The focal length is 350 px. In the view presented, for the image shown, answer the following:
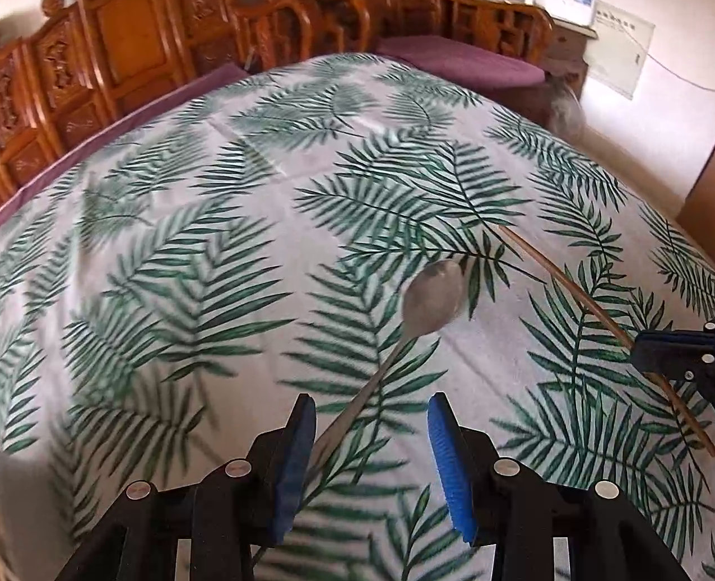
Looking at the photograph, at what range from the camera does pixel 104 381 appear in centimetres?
16.6

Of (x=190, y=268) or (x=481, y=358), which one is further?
(x=190, y=268)

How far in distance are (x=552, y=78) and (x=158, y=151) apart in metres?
1.509

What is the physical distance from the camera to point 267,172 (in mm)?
278

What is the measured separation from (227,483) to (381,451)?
8.9 centimetres

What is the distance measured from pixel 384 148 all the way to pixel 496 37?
3.680 feet

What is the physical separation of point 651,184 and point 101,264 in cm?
187.4

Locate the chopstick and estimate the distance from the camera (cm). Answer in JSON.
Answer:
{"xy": [558, 273], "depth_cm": 19.6}

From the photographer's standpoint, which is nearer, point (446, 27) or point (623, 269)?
point (623, 269)

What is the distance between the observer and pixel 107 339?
7.25 inches

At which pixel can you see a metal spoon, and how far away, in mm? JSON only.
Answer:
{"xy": [433, 301], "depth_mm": 180}

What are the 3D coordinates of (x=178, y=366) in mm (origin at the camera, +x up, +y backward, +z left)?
(-41, -172, 101)

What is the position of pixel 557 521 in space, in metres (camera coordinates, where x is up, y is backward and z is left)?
(-0.054, -0.057, -0.047)

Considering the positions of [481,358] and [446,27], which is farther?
[446,27]

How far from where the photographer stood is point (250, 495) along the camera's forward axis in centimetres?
7.1

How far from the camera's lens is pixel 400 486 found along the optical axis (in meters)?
0.132

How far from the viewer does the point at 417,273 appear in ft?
0.669

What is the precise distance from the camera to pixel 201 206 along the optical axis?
25.5 centimetres

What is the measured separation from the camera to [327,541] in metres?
0.118
